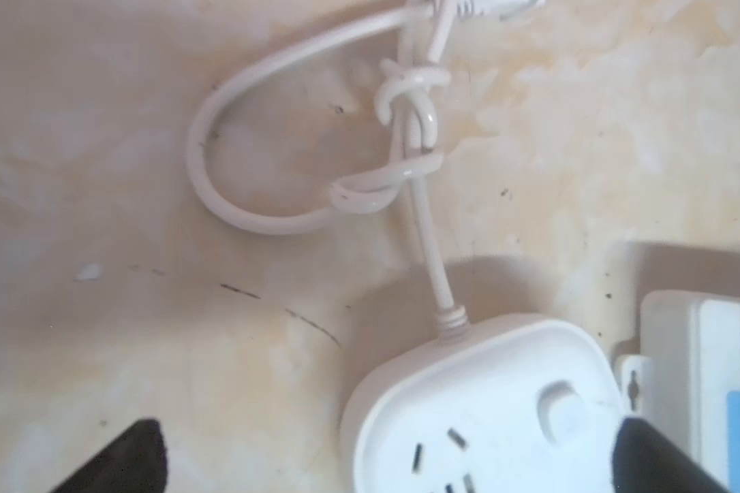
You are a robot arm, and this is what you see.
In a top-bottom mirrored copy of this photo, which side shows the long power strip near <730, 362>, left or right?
Right
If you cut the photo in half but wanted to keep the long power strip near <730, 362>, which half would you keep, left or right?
Right
